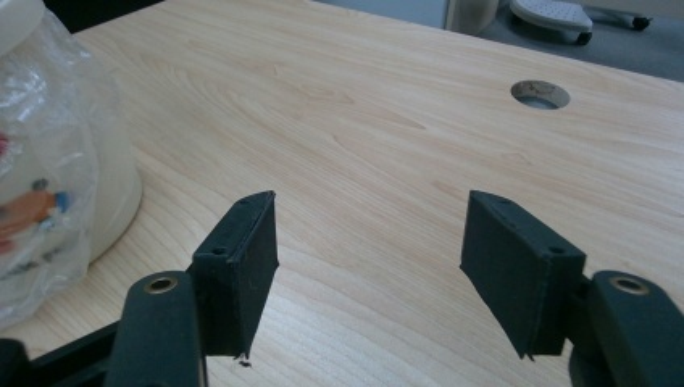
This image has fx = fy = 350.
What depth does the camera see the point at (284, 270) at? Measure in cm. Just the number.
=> 20.6
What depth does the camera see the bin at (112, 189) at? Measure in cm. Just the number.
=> 21.1
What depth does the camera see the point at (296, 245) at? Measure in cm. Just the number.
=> 21.6
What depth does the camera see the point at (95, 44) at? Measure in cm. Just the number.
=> 44.3
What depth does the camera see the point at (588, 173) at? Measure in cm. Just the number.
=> 24.3
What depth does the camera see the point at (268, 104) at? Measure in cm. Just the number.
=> 32.5
